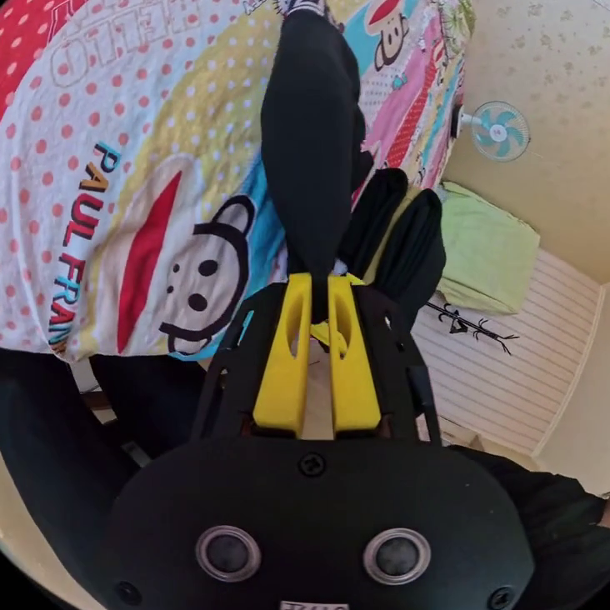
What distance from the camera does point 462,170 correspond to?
1.667 meters

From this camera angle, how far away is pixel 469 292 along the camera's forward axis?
1.962 m

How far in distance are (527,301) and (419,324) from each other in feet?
4.221

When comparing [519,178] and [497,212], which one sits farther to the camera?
[497,212]

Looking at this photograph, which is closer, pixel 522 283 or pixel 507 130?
pixel 507 130

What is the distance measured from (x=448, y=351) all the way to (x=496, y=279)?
2.957 feet

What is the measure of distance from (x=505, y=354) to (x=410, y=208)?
251.5 centimetres

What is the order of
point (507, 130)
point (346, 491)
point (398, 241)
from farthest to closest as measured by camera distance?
point (507, 130), point (398, 241), point (346, 491)

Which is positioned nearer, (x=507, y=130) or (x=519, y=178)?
(x=507, y=130)

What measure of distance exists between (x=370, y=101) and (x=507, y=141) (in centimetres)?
127.4

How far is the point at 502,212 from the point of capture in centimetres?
174.8

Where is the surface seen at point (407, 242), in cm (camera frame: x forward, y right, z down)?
(47.6, 22.5, -13.6)

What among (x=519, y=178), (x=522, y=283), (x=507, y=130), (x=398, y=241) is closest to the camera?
(x=398, y=241)

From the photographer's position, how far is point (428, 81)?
497mm

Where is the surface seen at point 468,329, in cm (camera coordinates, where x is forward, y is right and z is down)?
(210.0, 170.3, 29.4)

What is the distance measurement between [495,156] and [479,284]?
130.1 cm

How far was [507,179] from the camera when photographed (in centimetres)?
137.4

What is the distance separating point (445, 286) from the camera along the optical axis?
2.076 metres

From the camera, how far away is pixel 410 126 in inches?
21.26

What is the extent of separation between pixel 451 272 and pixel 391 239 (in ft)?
6.350

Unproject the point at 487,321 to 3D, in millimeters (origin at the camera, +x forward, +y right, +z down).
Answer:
(2023, 1915, 215)

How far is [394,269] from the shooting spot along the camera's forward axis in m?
0.486

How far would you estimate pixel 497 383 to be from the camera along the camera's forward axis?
1.949m
